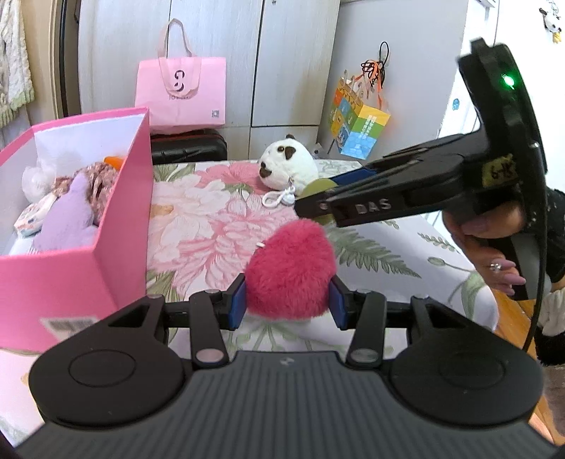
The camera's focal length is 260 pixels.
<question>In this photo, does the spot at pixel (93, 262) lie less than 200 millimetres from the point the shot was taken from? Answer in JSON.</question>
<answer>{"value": true}</answer>
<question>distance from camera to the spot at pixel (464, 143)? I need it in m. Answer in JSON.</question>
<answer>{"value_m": 0.130}</answer>
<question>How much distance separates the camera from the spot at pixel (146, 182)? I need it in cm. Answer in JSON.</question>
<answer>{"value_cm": 27.7}</answer>
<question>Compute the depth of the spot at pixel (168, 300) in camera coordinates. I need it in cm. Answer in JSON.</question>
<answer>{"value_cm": 20.5}</answer>
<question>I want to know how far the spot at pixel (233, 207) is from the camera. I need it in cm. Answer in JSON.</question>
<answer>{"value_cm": 33.1}</answer>
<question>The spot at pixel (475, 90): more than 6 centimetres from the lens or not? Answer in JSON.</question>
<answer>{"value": true}</answer>
